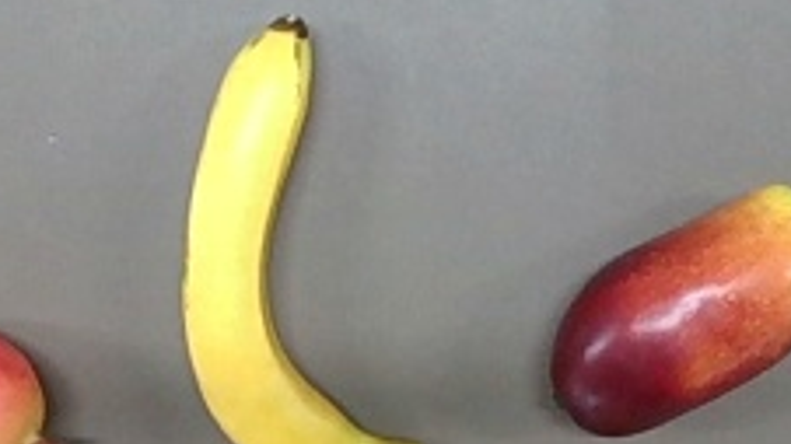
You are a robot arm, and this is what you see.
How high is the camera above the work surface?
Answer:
roughly 21.8 in
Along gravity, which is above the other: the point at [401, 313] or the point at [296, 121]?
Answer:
the point at [296, 121]
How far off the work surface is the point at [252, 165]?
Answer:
roughly 1.0 in
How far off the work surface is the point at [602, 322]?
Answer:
roughly 2.0 in
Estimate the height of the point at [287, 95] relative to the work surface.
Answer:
roughly 0.9 in
